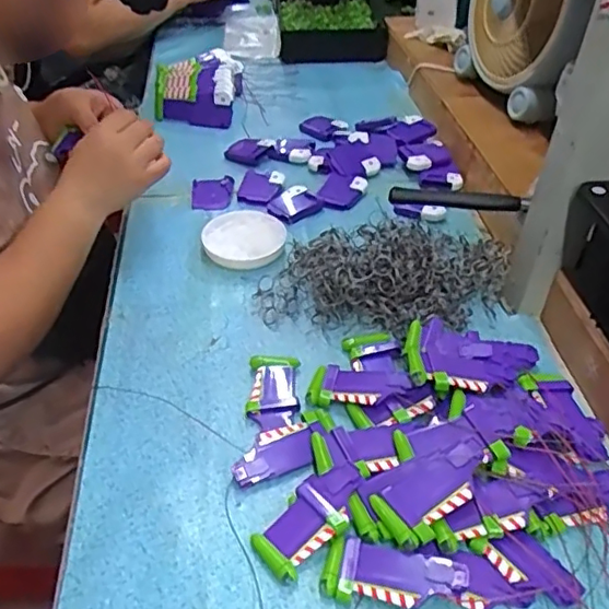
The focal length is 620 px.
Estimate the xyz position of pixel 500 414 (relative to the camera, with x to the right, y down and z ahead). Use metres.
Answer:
(0.149, 0.084, 0.479)

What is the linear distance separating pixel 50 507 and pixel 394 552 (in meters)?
0.475

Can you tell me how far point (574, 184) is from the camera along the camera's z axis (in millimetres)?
519

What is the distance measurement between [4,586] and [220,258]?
2.510 ft

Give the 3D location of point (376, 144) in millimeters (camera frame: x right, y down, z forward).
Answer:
(95, -213, 830)

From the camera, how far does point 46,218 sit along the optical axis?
59.3 cm

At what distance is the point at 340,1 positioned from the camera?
1.246m

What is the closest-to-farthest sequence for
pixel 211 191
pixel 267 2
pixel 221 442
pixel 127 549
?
pixel 127 549
pixel 221 442
pixel 211 191
pixel 267 2

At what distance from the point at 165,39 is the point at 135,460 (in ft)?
3.242

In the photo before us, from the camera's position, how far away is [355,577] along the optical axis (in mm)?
408

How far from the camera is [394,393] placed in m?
0.507

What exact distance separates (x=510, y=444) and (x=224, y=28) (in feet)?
3.620

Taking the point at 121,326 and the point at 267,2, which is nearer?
the point at 121,326

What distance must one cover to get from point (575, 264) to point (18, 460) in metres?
0.625

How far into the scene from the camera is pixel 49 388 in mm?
725

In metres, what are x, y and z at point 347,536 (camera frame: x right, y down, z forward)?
(0.029, 0.159, 0.427)

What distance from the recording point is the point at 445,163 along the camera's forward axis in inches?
31.72

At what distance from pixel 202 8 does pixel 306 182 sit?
641mm

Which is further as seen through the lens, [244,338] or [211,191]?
[211,191]

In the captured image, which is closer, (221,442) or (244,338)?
(221,442)

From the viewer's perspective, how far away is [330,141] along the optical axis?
85.7 cm

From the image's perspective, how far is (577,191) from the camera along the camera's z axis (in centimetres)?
52.0

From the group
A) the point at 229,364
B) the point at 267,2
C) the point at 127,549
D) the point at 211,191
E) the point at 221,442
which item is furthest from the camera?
the point at 267,2
